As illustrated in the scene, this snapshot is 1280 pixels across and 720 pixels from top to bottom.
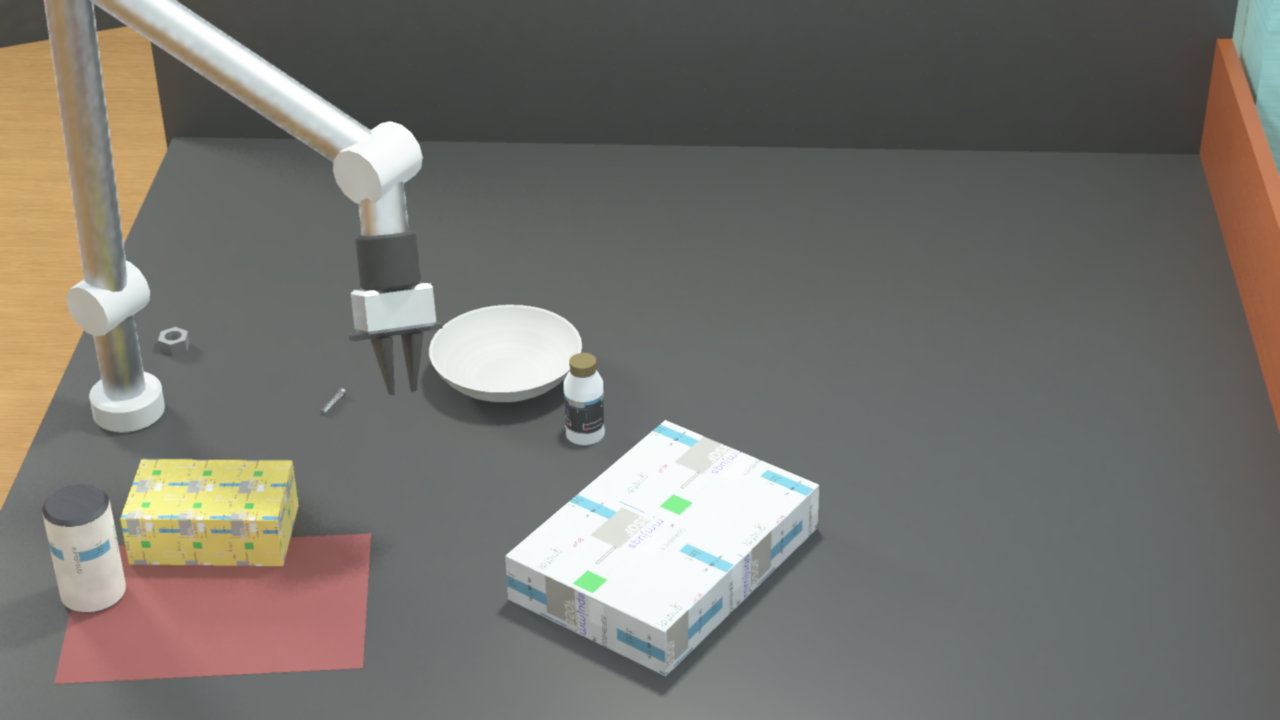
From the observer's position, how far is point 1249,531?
2.369 m

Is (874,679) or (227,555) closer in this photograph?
(874,679)

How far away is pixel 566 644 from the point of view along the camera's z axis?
7.349 feet

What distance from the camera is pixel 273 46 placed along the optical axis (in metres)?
3.003

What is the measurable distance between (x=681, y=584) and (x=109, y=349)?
0.724 meters

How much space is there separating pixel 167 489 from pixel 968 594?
33.11 inches

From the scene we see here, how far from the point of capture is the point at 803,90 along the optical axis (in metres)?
2.994

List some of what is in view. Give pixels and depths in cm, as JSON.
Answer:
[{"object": "bowl", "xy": [505, 352], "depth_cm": 265.0}, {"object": "can", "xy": [84, 548], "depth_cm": 223.6}]

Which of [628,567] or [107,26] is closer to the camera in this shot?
[628,567]

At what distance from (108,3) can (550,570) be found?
712 millimetres

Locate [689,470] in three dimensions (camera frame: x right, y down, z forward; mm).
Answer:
(52, 117, 2371)

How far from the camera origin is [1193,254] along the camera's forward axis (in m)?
2.812

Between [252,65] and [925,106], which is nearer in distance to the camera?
[252,65]

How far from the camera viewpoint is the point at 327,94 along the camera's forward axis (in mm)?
3041

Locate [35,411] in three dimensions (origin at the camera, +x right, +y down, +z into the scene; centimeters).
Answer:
(-99.0, 8.4, 366.8)

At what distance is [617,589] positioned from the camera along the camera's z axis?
2217 mm

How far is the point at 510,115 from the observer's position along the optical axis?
9.983ft

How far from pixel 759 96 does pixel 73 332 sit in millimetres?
1451
